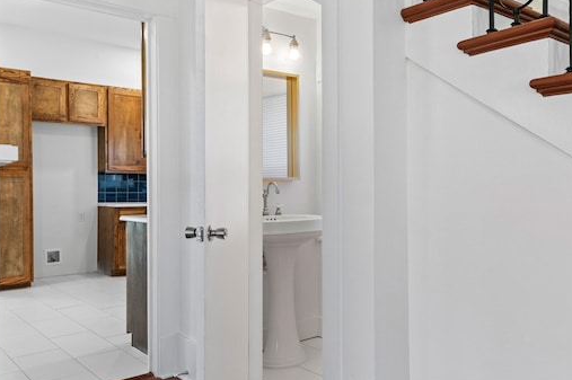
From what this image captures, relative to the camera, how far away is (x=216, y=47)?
2128mm

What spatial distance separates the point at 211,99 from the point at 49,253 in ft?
15.8

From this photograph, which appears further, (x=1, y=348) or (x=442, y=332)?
(x=1, y=348)

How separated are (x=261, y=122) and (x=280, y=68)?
1248 mm

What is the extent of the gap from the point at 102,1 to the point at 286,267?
1869 mm

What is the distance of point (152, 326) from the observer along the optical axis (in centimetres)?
301

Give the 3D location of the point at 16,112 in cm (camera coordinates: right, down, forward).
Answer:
(-277, -80, 524)

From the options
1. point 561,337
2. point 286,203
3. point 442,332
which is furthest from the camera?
point 286,203

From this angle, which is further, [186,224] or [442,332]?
[186,224]

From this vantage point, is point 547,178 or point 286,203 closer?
point 547,178

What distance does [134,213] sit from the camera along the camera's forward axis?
607 cm

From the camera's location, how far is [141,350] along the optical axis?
11.2 ft

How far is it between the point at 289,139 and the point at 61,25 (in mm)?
3314

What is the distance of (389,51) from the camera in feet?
6.01

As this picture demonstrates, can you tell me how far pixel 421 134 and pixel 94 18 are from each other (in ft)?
14.7

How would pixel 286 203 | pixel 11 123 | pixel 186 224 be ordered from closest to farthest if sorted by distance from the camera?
pixel 186 224 → pixel 286 203 → pixel 11 123

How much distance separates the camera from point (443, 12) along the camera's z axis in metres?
1.72

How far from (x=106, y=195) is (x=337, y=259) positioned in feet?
17.2

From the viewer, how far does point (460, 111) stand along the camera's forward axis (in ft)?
5.68

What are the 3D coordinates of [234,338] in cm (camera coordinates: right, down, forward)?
(-24, 68, 231)

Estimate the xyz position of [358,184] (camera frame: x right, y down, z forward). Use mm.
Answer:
(267, -21, 1859)

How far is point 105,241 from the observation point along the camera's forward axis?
6183 mm

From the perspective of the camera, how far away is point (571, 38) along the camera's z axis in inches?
56.5
